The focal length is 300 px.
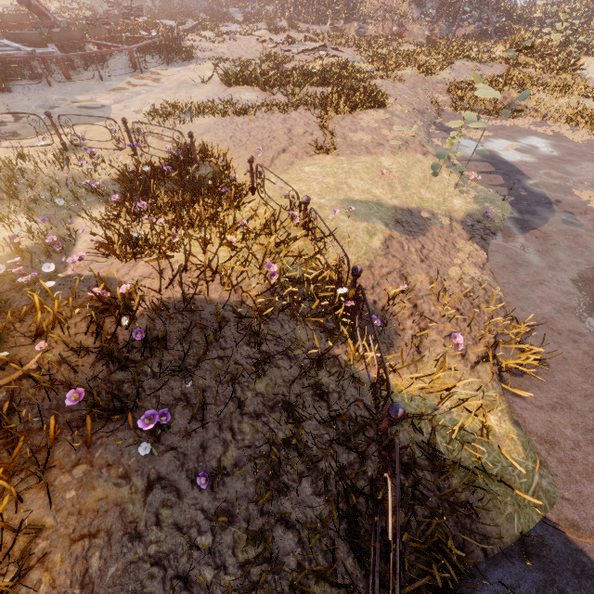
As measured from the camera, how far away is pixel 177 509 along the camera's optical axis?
110 inches

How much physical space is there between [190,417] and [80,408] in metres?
1.29

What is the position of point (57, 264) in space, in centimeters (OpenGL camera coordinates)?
(-466, 62, -577)

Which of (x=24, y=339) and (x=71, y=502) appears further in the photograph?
(x=24, y=339)

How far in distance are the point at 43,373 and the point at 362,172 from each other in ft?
26.3

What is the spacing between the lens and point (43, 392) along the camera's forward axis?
11.6ft

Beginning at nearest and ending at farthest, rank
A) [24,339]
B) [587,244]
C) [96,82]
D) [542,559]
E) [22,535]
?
1. [22,535]
2. [542,559]
3. [24,339]
4. [587,244]
5. [96,82]

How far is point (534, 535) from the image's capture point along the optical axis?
3.41 m

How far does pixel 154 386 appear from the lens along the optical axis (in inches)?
140

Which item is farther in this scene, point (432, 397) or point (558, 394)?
point (558, 394)

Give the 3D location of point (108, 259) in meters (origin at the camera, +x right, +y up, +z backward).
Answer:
(-3.52, 0.70, -5.54)

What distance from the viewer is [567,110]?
44.1 feet

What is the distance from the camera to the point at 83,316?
4266 millimetres

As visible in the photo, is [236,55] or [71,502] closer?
[71,502]

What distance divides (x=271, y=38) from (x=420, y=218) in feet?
77.1

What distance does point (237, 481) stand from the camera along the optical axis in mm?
2932

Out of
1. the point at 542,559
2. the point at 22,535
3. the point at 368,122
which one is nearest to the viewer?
the point at 22,535

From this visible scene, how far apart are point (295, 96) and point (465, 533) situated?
47.6 feet

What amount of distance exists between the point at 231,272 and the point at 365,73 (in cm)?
1527

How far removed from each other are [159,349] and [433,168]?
23.1ft

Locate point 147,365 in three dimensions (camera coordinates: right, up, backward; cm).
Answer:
(-188, -85, -372)

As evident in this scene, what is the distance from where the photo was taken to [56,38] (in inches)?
548

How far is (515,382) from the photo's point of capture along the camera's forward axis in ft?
15.4
